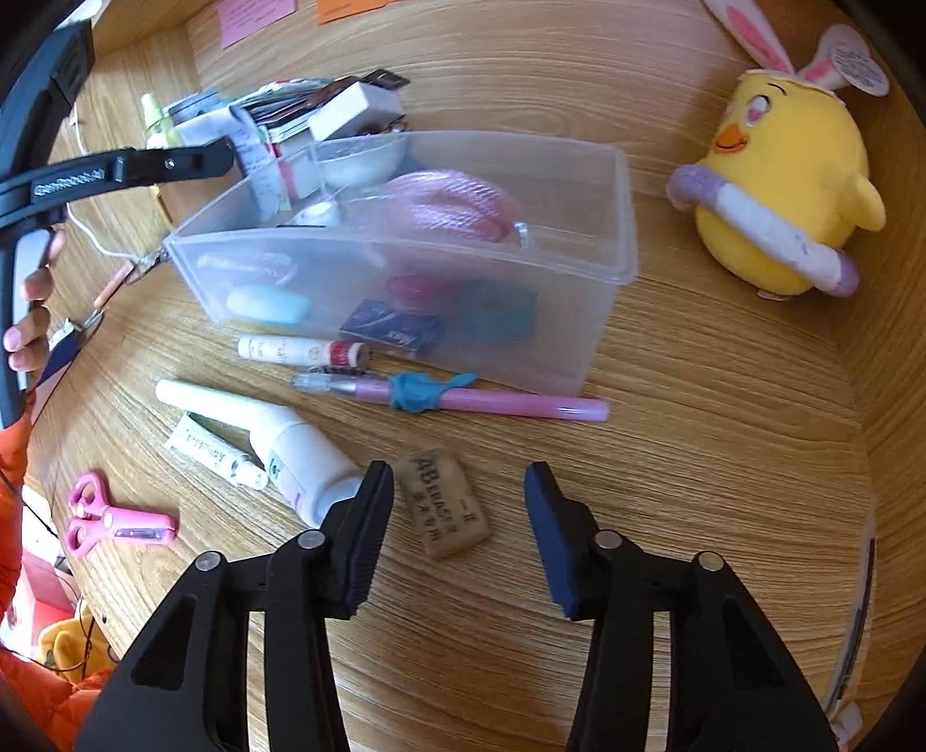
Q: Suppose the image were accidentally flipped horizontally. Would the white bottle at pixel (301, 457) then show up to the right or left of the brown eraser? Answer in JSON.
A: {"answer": "right"}
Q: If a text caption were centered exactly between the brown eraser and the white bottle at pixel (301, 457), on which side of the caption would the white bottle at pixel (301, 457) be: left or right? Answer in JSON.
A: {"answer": "left"}
